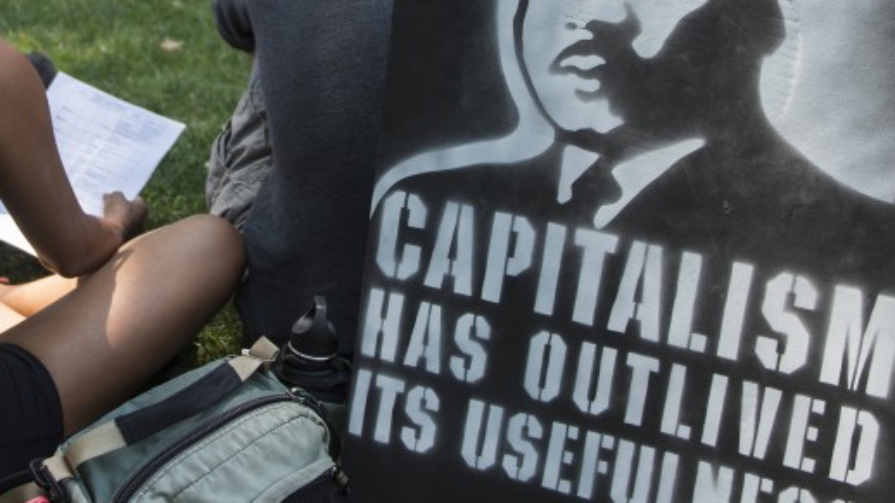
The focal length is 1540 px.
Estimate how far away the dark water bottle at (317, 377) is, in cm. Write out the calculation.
Endpoints: (317, 296), (335, 457)
Physical span ≈ 26.8 cm
Span in pixels = √((335 − 317)² + (457 − 296)²) = 162 px
Depth = focal length × physical span ÷ span in pixels = 1540 × 26.8 ÷ 162 = 254.8 cm
